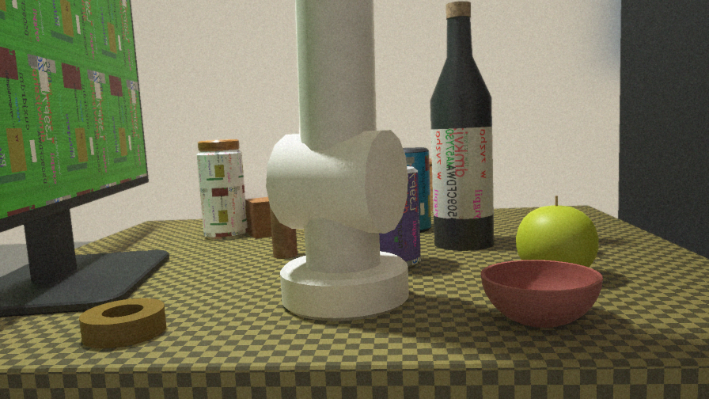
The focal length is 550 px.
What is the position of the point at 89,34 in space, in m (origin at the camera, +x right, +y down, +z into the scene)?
(-0.336, -0.209, 0.701)

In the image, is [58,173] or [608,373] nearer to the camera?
[608,373]

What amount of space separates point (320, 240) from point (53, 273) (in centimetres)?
31.8

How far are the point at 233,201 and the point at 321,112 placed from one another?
1.301 feet

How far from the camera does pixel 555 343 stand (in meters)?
0.392

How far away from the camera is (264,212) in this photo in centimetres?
82.4

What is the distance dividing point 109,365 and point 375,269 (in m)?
0.219

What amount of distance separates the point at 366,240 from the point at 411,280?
0.109 m

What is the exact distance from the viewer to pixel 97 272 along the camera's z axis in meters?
0.623

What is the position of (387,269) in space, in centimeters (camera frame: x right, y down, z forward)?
(2.8, 6.1, 47.9)

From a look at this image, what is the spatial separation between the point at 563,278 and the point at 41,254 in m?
0.523

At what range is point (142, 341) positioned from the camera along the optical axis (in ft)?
1.421

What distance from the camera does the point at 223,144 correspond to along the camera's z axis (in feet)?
2.647

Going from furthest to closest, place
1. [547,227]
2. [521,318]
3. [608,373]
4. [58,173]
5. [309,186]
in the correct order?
1. [58,173]
2. [547,227]
3. [309,186]
4. [521,318]
5. [608,373]

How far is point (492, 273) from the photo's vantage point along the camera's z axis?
466mm

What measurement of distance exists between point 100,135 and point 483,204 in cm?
49.8

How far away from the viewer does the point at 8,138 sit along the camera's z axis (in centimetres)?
49.9

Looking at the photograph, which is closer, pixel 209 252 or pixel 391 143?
pixel 391 143

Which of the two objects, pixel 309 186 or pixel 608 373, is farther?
pixel 309 186

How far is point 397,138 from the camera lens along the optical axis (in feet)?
1.612

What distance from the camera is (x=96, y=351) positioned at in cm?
41.9

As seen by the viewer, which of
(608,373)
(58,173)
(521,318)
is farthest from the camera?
(58,173)

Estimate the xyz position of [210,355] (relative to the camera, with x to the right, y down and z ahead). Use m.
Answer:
(-0.104, 0.113, 0.400)
